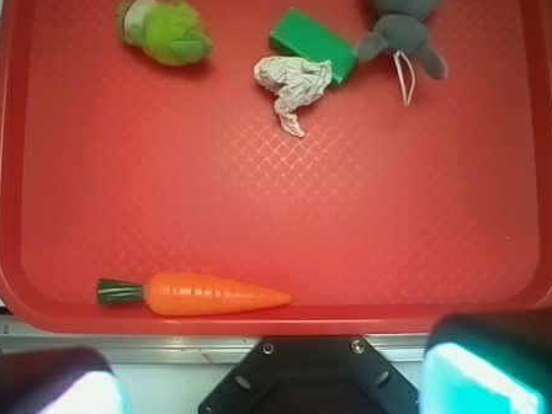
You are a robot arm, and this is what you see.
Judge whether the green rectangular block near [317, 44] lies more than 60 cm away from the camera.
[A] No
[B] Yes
[A]
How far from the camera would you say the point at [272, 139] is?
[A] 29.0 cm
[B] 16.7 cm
[A]
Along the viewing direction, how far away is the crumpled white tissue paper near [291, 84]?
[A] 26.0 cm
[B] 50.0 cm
[A]
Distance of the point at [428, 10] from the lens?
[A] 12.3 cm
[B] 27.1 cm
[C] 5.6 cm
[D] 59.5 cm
[B]
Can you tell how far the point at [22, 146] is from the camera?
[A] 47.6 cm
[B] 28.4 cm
[B]
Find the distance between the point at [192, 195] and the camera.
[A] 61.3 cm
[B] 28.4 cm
[B]
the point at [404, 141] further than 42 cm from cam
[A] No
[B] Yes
[A]
